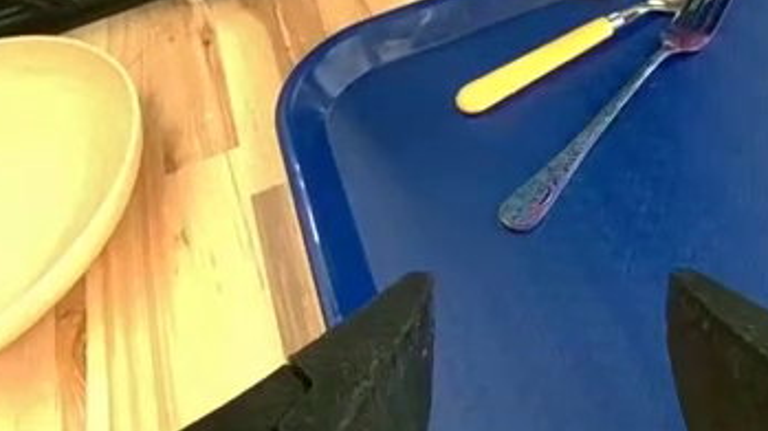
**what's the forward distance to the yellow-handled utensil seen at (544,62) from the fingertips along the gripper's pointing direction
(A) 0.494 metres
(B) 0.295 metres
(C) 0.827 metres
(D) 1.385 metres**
B

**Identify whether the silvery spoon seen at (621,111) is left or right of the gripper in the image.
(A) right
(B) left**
A

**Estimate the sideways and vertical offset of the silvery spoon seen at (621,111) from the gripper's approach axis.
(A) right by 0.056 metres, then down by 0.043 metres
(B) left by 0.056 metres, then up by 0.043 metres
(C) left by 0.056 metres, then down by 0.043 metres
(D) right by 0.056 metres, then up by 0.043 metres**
A

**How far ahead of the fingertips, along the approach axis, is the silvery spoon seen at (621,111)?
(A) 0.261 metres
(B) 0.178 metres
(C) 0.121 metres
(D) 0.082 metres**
A

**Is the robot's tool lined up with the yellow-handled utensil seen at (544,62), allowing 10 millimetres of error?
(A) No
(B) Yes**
A

